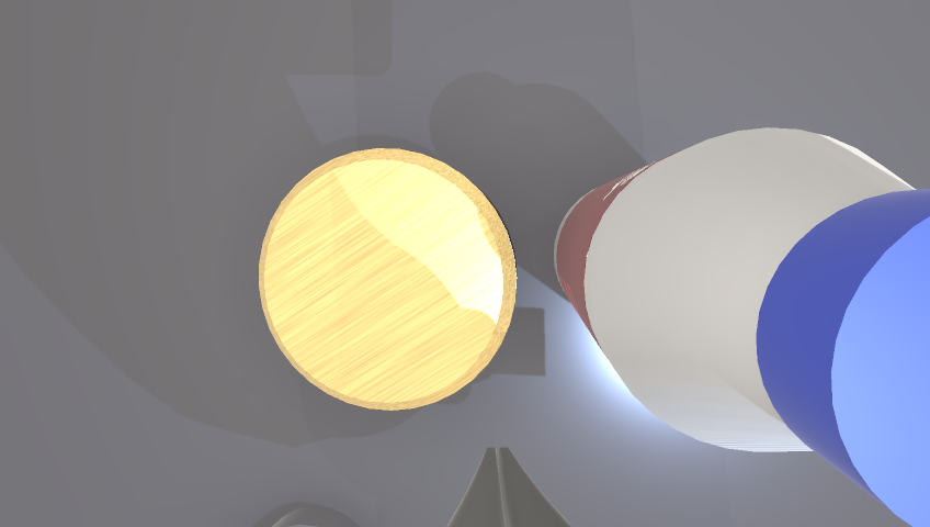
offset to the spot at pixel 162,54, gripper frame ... left by 125 mm / up by 115 mm / forward by 95 mm
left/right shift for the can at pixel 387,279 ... left by 32 mm
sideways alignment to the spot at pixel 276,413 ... left by 83 mm
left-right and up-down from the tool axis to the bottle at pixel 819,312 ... right by 21 mm / up by 66 mm
